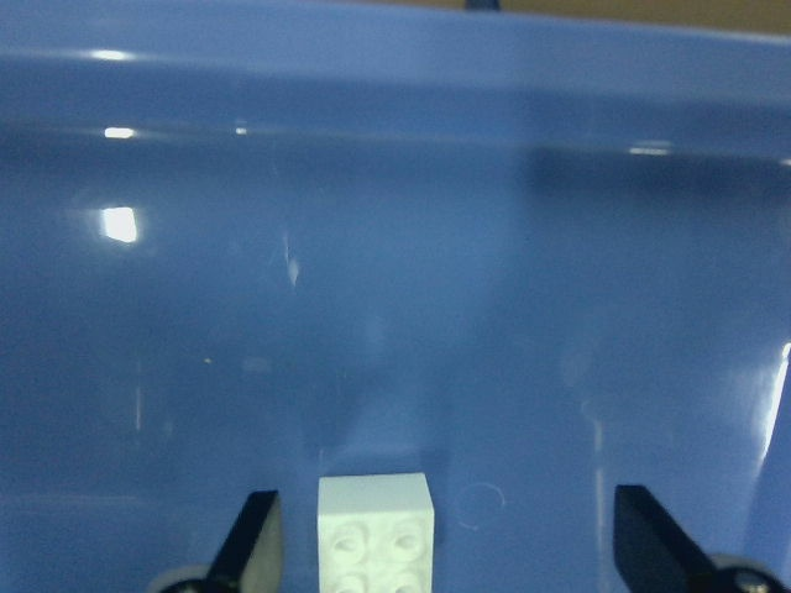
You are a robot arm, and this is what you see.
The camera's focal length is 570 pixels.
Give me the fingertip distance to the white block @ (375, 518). about 23 mm
